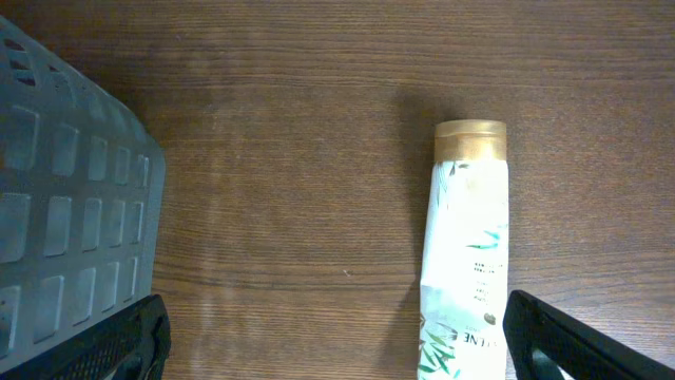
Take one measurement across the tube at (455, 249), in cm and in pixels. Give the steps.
Actual span ≈ 5.5 cm
Endpoints: (424, 249), (508, 251)
Apparent span = √((508 − 424)² + (251 − 249)²) = 84 px
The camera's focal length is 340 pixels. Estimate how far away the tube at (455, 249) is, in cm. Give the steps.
Distance from the camera = focal length × actual span ÷ apparent span = 340 × 5.5 ÷ 84 = 22.3 cm
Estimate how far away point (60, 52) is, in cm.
29.1
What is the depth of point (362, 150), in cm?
27.4
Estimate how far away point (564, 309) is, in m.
0.256
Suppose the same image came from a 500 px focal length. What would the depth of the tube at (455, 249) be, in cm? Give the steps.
Distance from the camera = focal length × actual span ÷ apparent span = 500 × 5.5 ÷ 84 = 32.7 cm
